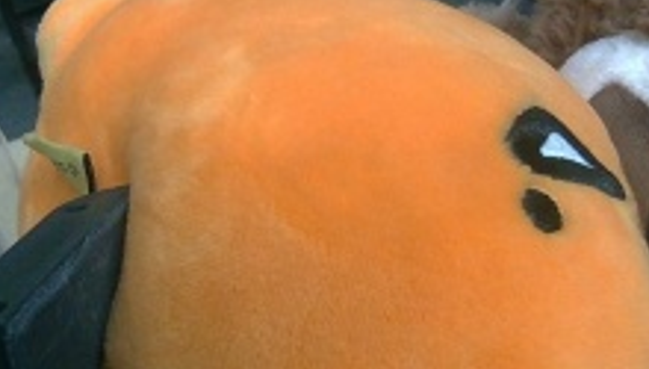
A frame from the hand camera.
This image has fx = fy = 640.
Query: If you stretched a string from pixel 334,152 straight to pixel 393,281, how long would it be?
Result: Approximately 0.018 meters.
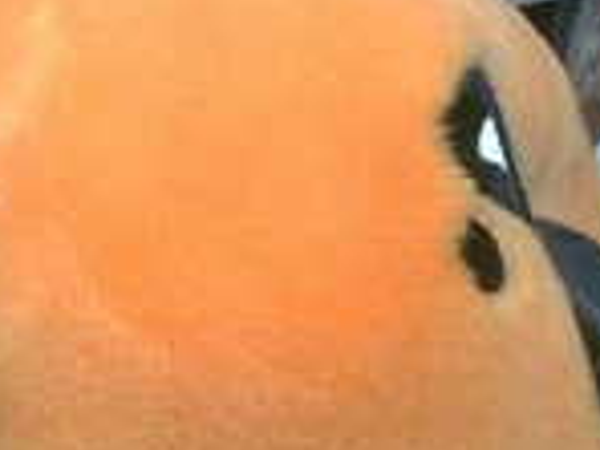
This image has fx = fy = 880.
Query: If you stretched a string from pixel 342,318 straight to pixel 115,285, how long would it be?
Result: Approximately 0.020 meters.
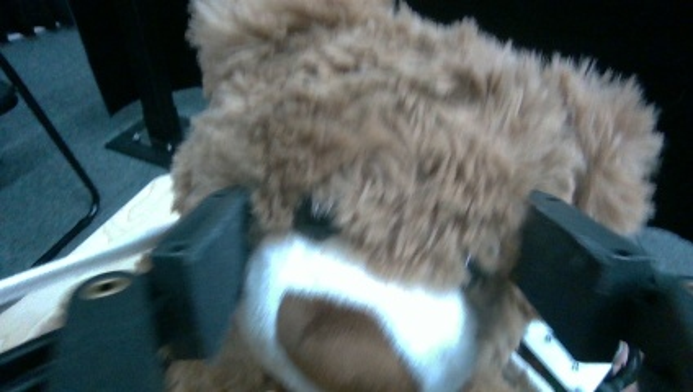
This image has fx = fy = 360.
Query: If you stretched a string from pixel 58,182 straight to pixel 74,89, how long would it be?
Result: Approximately 0.617 meters.
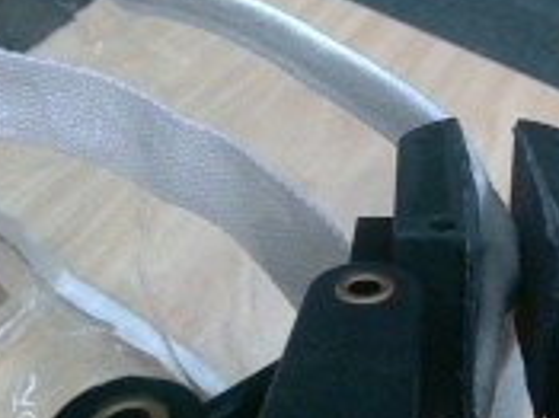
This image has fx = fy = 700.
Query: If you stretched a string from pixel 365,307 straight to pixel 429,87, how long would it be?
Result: Approximately 0.332 meters.
